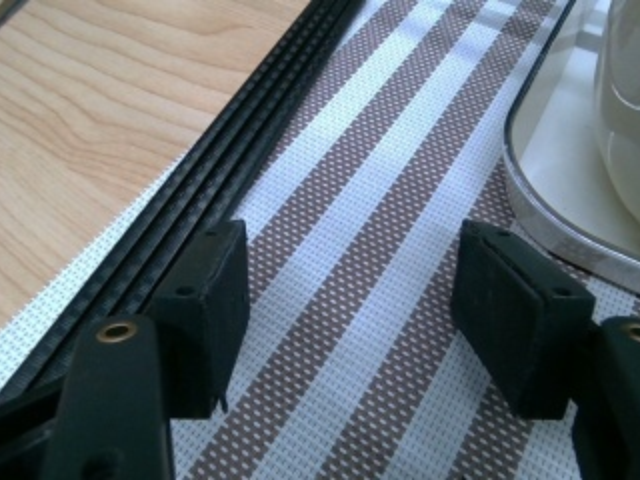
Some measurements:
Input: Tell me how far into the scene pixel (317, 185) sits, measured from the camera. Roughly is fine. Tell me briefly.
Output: It's about 0.13m away.
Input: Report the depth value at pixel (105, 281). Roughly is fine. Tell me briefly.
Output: It's 0.11m away.
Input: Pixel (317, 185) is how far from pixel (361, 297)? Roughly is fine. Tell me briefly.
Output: Best guess: 0.04m.
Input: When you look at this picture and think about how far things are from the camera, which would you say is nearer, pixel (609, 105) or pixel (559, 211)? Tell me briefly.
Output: Closer: pixel (609, 105)
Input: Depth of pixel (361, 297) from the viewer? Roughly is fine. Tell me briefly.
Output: Estimated at 0.11m.
